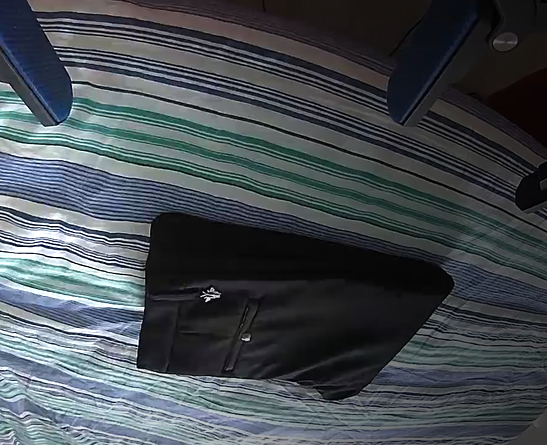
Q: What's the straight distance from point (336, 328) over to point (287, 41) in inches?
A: Just about 11.5 in.
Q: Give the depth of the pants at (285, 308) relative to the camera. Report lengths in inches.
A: 14.4 in or so.
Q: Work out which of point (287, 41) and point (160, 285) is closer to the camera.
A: The nearer one is point (287, 41).
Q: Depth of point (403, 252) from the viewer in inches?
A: 14.9 in from the camera.
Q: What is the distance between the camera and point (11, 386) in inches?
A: It's about 21.8 in away.
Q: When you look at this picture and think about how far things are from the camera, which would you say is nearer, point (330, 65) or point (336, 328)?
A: Point (330, 65) sits closer.
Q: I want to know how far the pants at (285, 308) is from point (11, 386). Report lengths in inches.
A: Straight line: 23.9 in.
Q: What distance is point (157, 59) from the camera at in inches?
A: Approximately 10.2 in.
